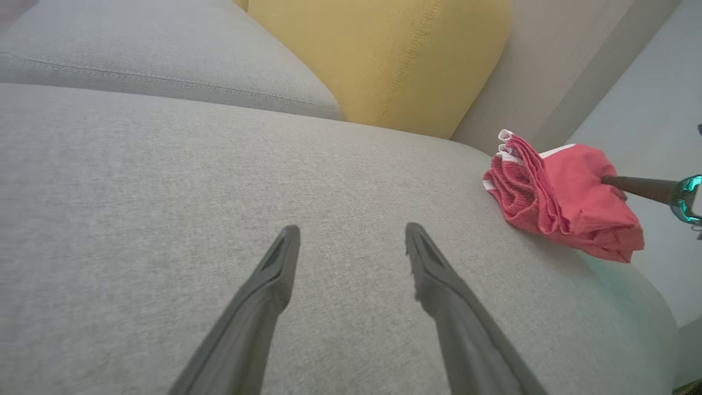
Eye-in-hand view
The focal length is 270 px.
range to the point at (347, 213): 20 cm
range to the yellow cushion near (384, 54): 55 cm
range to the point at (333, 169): 24 cm
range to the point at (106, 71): 34 cm
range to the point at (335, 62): 67 cm
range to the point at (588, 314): 24 cm
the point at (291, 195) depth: 20 cm
